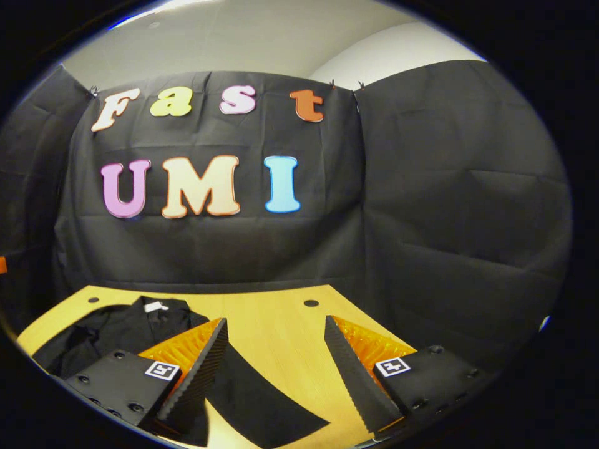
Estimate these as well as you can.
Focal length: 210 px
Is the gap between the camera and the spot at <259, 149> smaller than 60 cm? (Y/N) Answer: N
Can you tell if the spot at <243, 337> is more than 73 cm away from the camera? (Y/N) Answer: N
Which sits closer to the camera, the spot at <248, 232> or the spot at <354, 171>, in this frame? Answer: The spot at <248, 232>, I think.
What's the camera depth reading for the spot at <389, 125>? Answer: Somewhere near 87.1 cm.
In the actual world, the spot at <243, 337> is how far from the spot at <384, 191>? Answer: Around 90.7 cm, point to point.
